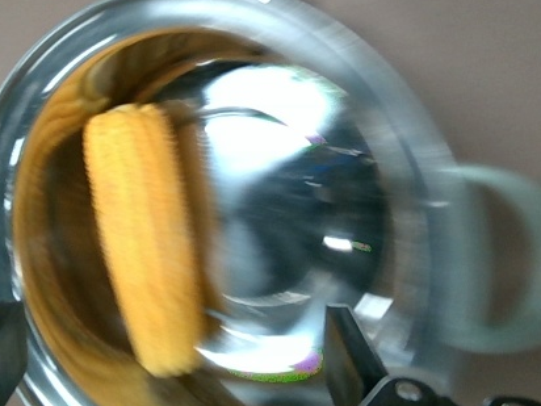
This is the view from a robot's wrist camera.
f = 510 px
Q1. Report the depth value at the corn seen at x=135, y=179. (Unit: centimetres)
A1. Maybe 27.8 cm.

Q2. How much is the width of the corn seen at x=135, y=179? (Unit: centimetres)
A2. Somewhere near 5.0 cm.

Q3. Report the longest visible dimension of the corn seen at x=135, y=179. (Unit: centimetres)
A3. It's 15.2 cm long.

